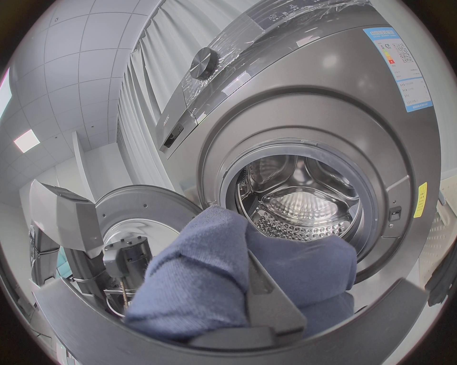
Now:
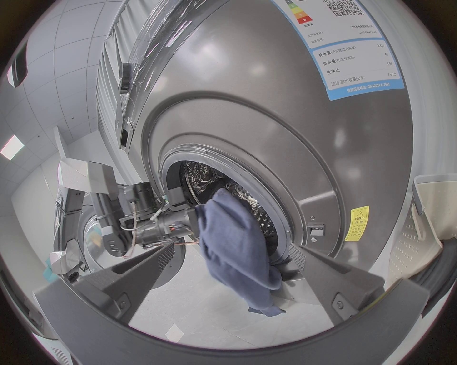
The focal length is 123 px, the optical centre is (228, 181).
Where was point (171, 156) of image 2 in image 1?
[256, 152]
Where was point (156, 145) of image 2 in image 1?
[229, 141]
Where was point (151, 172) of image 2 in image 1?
[201, 175]
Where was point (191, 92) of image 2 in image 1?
[312, 86]
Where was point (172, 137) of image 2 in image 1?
[263, 130]
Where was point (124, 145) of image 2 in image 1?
[169, 145]
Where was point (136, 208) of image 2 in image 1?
moved
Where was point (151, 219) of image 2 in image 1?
moved
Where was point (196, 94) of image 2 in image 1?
[317, 89]
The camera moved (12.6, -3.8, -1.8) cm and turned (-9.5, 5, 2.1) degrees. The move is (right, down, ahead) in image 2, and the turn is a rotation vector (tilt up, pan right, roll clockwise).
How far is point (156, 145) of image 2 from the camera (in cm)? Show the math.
In image 1: (229, 141)
Lens distortion: too large to triangulate
Estimated depth ≈ 22.6 cm
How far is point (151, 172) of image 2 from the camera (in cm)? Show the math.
In image 1: (201, 175)
Lens distortion: too large to triangulate
Estimated depth ≈ 31.6 cm
